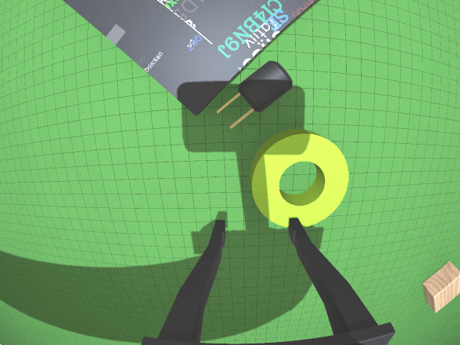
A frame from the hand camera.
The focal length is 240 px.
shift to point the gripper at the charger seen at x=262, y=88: Right 0.001 metres and up 0.090 metres.
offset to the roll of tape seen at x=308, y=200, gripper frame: Right 0.036 metres, up 0.015 metres and forward 0.007 metres.
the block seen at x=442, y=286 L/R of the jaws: Right.
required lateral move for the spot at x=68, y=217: Left.
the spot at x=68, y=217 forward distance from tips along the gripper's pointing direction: 0.018 metres.
